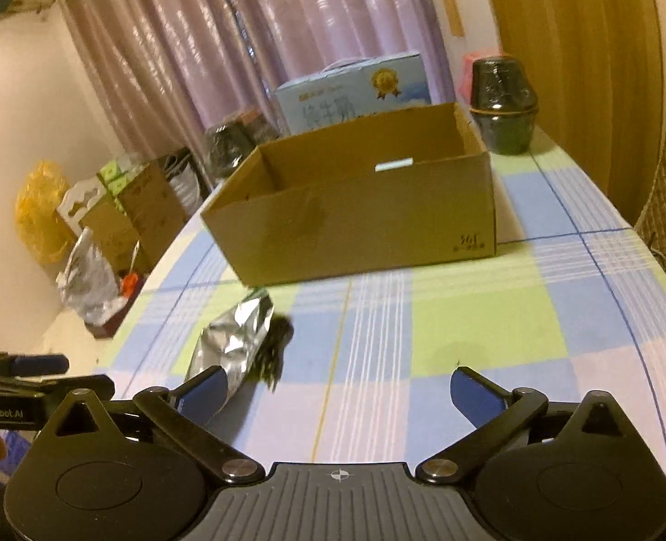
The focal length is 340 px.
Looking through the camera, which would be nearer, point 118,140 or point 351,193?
point 351,193

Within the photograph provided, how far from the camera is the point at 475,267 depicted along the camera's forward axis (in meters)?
0.364

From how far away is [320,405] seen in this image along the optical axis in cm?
29.3

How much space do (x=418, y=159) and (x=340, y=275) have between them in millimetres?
234

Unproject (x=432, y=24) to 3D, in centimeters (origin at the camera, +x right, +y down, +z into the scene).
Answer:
(40.9, -103.5, 112.2)

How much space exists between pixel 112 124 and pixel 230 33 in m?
0.939

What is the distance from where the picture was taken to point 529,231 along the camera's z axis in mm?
377

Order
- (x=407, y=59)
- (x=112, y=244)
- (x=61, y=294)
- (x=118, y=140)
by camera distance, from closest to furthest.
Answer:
(x=407, y=59) < (x=61, y=294) < (x=112, y=244) < (x=118, y=140)

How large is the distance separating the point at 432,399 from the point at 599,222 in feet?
1.067

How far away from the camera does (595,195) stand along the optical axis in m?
0.383

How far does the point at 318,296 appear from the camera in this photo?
41.0 cm

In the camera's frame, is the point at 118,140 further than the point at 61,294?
Yes

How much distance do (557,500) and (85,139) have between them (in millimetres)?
2229

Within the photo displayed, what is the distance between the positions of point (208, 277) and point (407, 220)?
33.9 cm

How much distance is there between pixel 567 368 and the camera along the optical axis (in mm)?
234

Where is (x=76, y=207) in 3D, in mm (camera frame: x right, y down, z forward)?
(-1177, -306, 1234)

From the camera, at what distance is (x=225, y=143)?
0.604 metres

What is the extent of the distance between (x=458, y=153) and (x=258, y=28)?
1259 mm

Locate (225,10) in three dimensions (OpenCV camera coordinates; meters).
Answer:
(-0.472, -1.151, 1.134)

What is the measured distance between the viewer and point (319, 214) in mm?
365

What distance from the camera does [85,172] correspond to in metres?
1.514

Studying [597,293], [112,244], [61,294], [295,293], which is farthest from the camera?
[112,244]

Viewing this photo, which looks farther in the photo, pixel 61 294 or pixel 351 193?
pixel 61 294
